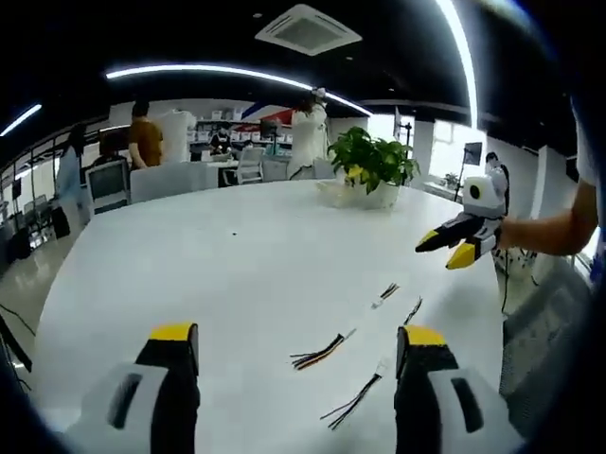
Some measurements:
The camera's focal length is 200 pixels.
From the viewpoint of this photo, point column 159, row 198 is 778 mm away.
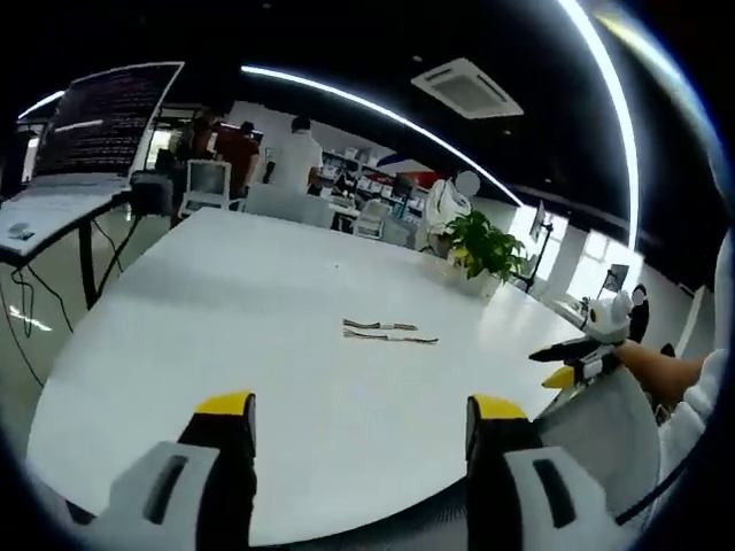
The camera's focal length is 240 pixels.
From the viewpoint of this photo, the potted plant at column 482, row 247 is 830 mm away.
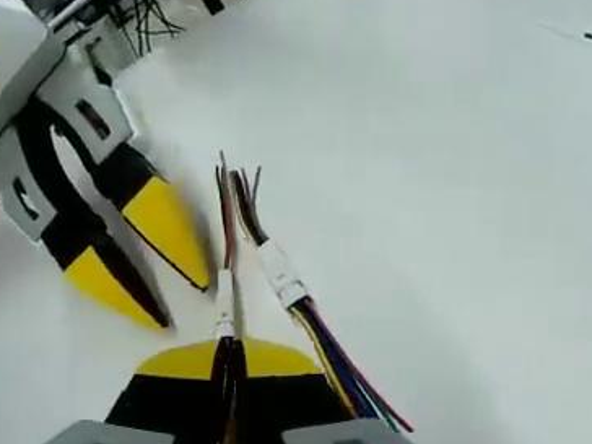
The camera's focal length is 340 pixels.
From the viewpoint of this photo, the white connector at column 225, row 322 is 129 mm away.
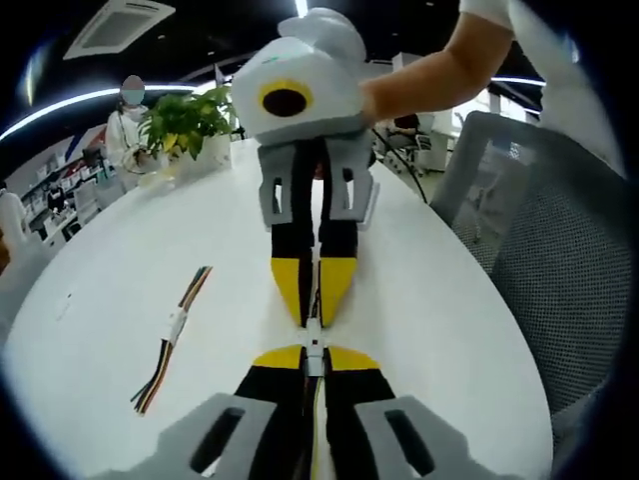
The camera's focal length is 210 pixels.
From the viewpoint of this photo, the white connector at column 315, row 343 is 124 mm away.
